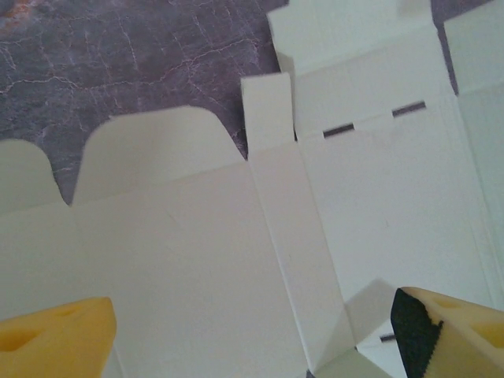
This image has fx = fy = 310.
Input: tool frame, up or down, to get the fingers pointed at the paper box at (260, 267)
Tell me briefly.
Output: You'd move down.
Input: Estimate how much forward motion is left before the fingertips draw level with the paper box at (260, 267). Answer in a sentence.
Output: The paper box at (260, 267) lies ahead of the gripper tips, along the gripper axis, by 3.2 in.
